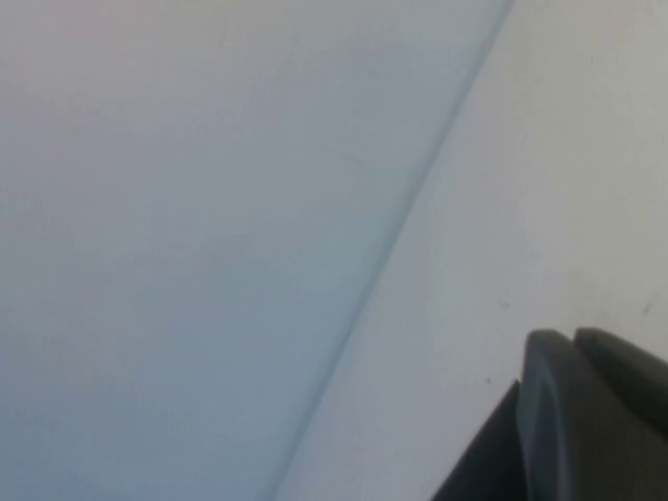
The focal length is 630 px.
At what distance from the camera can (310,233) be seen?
2.520ft

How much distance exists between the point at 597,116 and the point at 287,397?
21.19 inches

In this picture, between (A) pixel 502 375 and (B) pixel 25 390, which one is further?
(B) pixel 25 390

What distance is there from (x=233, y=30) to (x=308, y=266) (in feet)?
0.948

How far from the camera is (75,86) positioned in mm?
655

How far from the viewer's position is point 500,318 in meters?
0.492

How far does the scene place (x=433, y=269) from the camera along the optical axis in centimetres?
63.7

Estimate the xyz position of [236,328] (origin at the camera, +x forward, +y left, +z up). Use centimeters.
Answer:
(79.5, 11.2, -9.0)

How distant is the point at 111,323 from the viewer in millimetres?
753

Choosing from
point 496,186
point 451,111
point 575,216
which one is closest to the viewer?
point 575,216

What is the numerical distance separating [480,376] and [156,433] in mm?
486

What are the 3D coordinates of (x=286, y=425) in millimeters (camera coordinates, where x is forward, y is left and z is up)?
(848, 52, -226)

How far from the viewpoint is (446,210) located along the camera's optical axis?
2.160ft

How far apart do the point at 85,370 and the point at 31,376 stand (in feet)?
0.200

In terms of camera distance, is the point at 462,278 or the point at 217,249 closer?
the point at 462,278

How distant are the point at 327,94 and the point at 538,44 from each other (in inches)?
8.94

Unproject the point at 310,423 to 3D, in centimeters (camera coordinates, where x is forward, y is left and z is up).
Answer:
(84.7, 2.0, -22.3)

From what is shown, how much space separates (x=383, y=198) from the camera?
0.761 metres

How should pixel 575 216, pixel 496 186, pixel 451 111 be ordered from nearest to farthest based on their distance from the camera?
pixel 575 216
pixel 496 186
pixel 451 111

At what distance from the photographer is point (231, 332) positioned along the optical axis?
795 mm

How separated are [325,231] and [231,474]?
361mm

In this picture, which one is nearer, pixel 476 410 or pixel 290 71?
pixel 476 410

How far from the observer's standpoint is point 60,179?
2.249 ft
